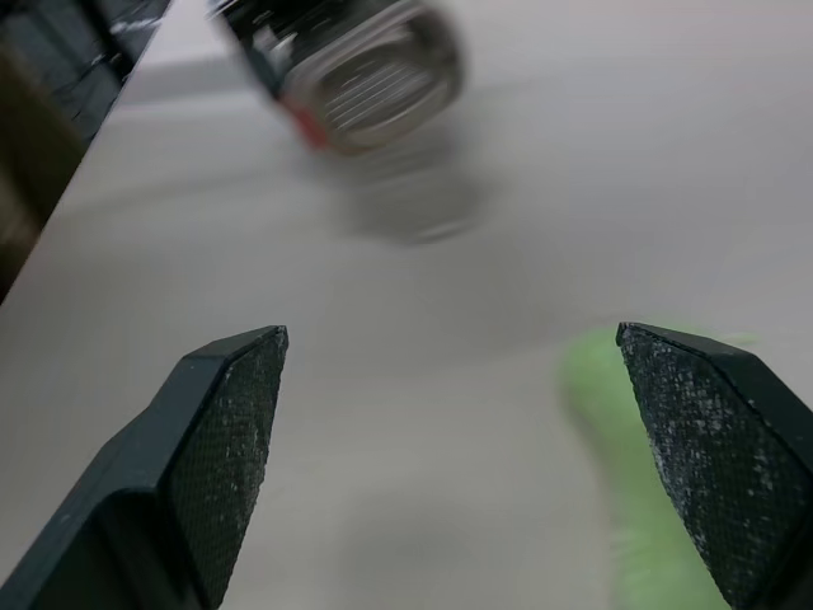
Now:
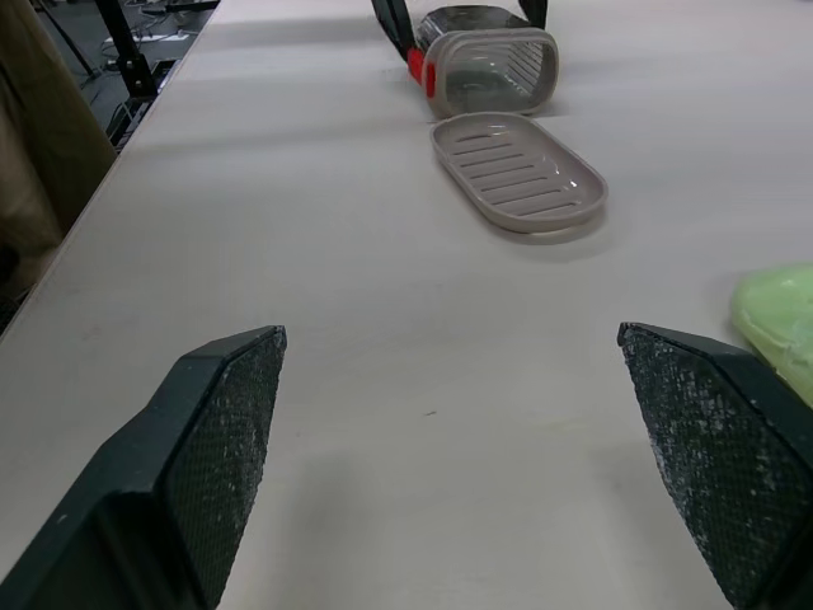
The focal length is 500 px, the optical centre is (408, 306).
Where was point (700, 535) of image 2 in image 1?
on the gripper
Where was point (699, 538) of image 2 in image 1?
on the gripper
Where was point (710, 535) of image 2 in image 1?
on the gripper
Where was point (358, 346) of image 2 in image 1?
hidden
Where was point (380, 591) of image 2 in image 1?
out of view
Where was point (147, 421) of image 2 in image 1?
on the gripper
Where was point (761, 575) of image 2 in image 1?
on the gripper
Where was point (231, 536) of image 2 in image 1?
on the gripper
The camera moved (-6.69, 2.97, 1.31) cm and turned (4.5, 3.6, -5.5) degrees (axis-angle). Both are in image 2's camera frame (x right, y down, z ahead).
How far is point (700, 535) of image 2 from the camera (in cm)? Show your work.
In image 1: it moves with the camera, so can't triangulate
Depth ≈ 7.7 cm
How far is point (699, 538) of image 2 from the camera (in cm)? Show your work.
In image 1: it moves with the camera, so can't triangulate
Depth ≈ 7.7 cm
